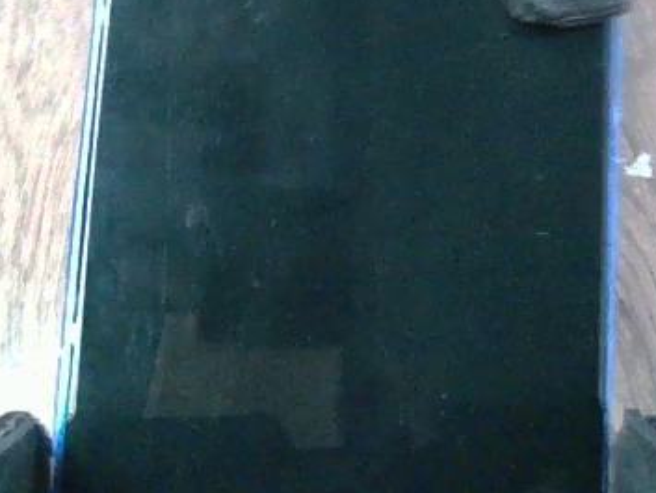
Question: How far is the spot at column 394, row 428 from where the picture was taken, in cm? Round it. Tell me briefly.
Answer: About 9 cm from the camera.

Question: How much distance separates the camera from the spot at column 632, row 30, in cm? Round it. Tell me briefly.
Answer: Looks like 36 cm.

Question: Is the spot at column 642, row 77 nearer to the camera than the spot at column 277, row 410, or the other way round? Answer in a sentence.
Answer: The spot at column 277, row 410 is closer to the camera.

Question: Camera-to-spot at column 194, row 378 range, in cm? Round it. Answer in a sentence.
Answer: I'd estimate 9 cm.

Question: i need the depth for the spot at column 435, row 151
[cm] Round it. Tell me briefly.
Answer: Approximately 10 cm.

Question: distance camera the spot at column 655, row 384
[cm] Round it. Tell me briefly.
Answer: 28 cm, roughly.

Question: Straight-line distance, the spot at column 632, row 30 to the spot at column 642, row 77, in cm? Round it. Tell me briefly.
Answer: roughly 3 cm

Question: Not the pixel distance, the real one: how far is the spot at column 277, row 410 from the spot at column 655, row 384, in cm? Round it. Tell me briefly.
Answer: Somewhere around 23 cm.

